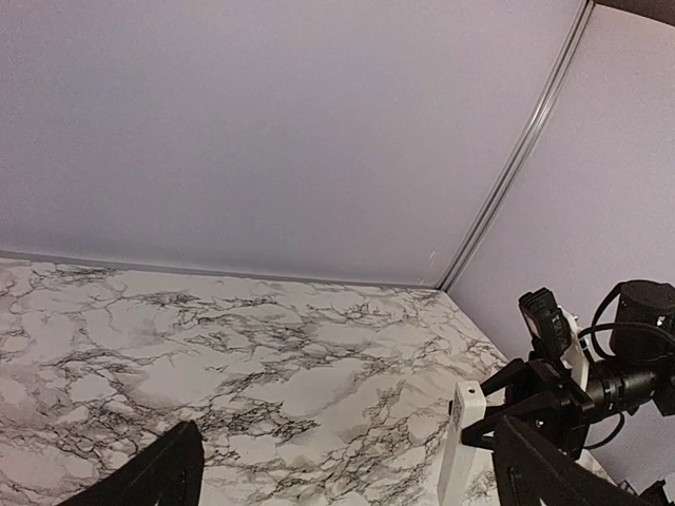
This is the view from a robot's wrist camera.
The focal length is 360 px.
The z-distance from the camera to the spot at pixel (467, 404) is 25.1 cm.
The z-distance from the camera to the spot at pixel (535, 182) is 81.3 cm.
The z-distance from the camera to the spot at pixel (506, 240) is 87.5 cm.
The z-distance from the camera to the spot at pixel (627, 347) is 23.6 cm.
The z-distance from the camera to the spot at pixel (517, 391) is 28.5 cm.
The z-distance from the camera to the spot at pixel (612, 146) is 63.8 cm.
